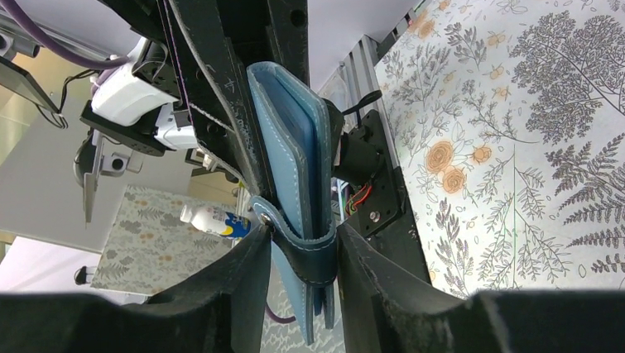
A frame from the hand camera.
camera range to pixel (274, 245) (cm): 14.4
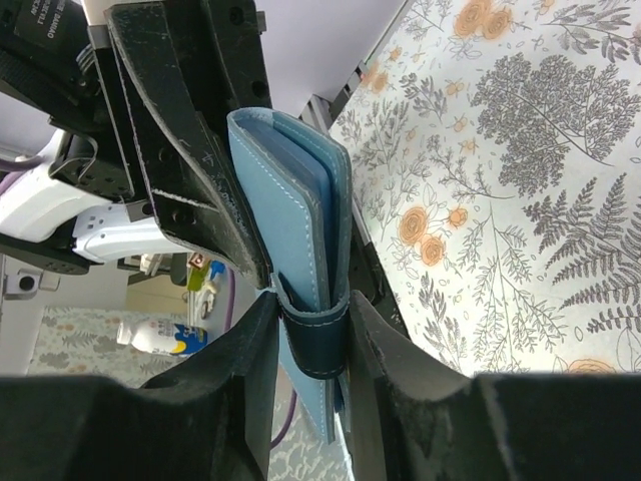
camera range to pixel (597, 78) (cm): 31.0
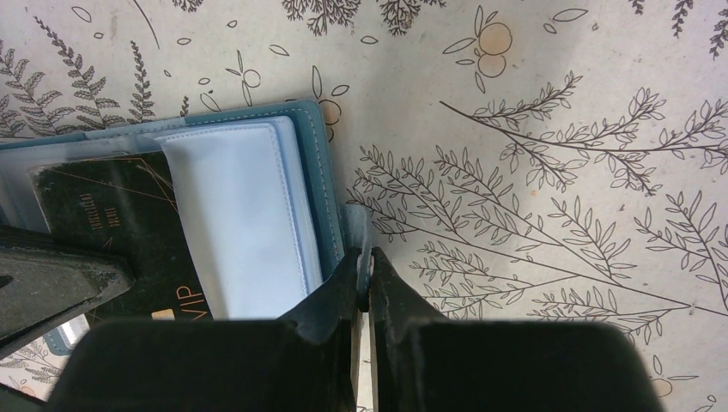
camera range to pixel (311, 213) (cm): 14.1
